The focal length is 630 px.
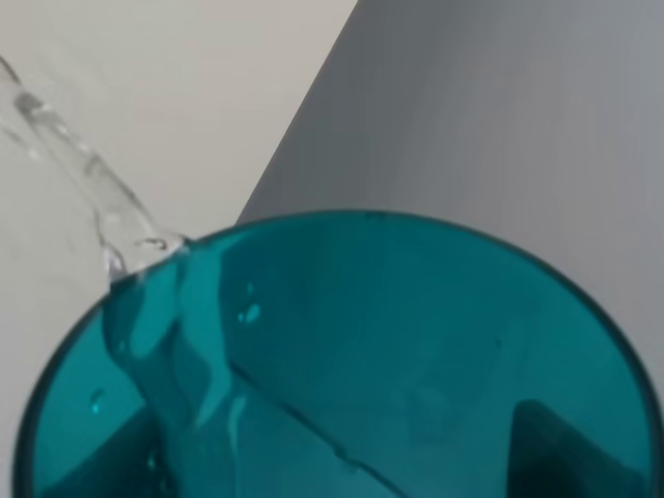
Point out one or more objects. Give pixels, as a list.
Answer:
- teal cup [342,363]

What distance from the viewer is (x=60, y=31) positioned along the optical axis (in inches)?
9.15
